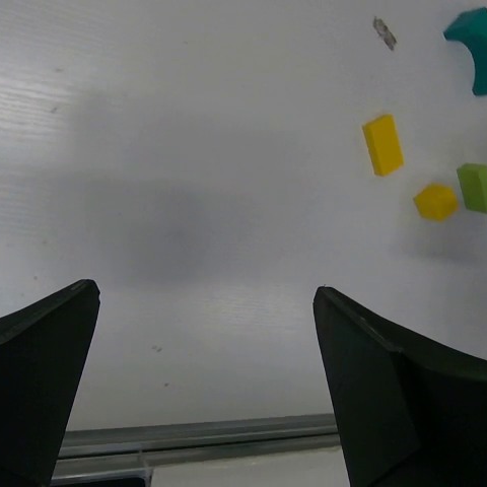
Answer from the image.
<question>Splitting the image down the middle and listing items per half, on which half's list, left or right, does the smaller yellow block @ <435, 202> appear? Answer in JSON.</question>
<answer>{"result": "right"}</answer>
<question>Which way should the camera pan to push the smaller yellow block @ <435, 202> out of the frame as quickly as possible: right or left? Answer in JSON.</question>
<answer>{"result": "left"}</answer>
